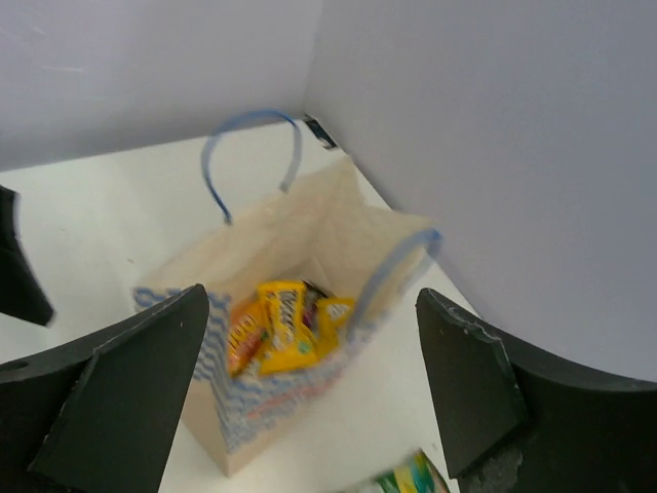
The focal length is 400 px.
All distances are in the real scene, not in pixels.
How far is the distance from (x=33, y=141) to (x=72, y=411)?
2.670 ft

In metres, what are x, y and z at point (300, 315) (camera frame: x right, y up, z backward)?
(-0.036, -0.079, -0.507)

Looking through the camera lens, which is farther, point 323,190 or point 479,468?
point 323,190

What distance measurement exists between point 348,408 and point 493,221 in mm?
373

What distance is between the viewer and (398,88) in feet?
2.463

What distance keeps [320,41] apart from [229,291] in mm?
627

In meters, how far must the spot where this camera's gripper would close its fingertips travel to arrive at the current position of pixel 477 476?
0.079

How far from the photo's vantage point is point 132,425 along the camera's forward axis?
0.308 feet

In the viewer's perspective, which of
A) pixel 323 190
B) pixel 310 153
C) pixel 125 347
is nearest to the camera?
pixel 125 347

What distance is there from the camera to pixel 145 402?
100mm

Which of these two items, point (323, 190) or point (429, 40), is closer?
point (323, 190)

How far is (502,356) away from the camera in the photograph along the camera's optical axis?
0.084 meters

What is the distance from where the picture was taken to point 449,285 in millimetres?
740

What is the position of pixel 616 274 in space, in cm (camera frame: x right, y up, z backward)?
(36.7, -2.8, -50.8)

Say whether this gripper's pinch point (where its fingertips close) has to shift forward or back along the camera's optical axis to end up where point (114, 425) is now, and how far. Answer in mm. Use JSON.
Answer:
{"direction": "back", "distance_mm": 64}

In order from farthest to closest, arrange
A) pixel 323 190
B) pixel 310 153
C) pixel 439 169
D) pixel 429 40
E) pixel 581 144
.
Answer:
pixel 310 153, pixel 439 169, pixel 429 40, pixel 581 144, pixel 323 190

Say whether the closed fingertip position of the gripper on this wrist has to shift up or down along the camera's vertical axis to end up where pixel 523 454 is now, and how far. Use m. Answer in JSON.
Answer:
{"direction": "down", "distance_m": 0.019}

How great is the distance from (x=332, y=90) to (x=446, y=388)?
92.2 cm

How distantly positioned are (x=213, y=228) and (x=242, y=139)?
25.3cm

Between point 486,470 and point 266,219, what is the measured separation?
35.1 cm

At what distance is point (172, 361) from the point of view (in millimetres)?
118

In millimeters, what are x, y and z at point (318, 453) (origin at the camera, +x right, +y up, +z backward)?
(-13, -261, -520)

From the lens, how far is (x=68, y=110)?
684 mm

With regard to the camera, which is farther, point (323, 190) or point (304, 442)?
point (304, 442)

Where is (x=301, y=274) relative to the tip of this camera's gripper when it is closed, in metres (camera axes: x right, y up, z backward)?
(-0.034, -0.016, -0.439)

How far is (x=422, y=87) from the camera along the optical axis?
701mm

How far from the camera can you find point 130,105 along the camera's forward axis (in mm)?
733
